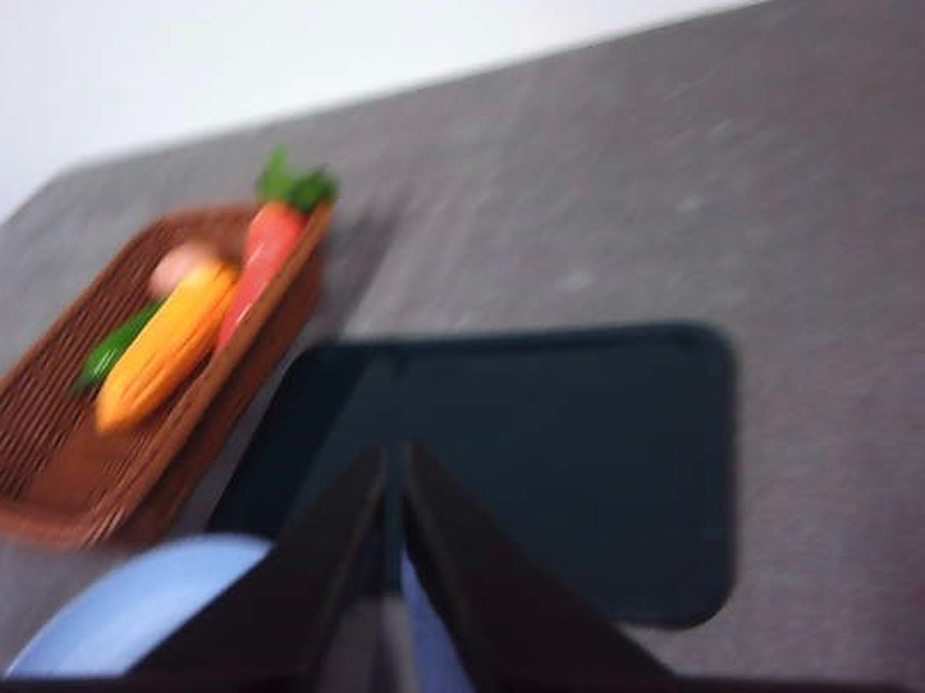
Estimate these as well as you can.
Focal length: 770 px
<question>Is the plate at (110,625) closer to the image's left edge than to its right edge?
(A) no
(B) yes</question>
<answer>(B)</answer>
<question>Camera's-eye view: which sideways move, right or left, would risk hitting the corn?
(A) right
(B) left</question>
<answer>(B)</answer>
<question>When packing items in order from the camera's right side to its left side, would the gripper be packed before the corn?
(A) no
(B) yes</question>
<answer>(B)</answer>
